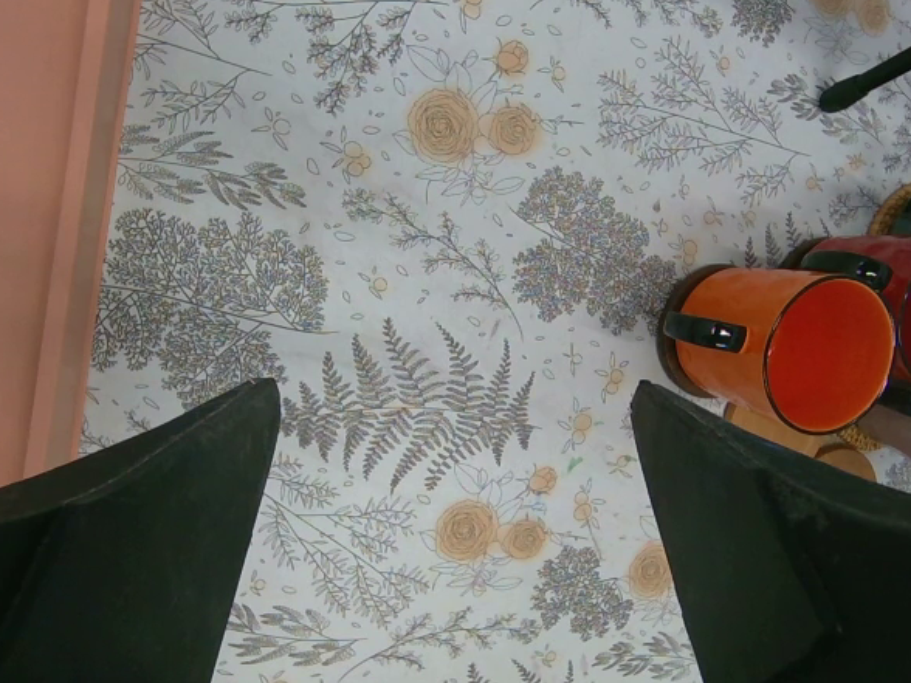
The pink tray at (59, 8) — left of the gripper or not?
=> Yes
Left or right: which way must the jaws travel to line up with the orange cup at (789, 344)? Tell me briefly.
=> Right, no doubt.
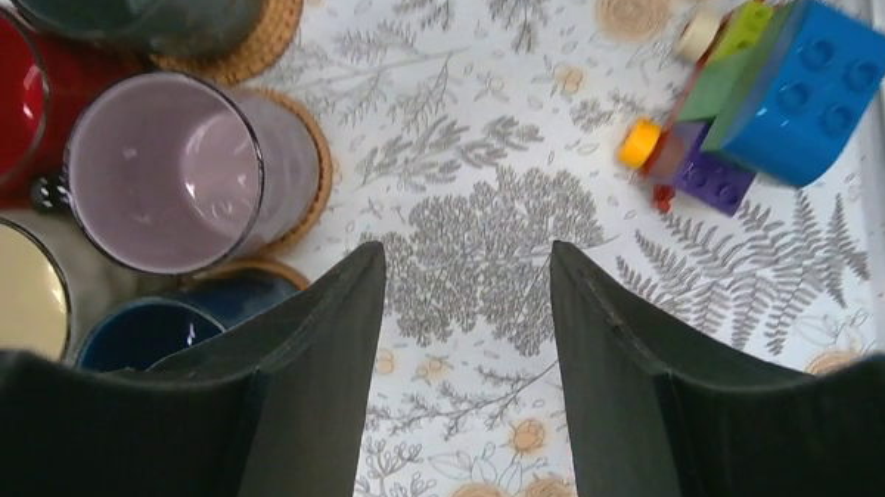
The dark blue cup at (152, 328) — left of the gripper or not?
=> Yes
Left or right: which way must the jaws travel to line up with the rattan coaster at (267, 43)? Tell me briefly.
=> Left, no doubt.
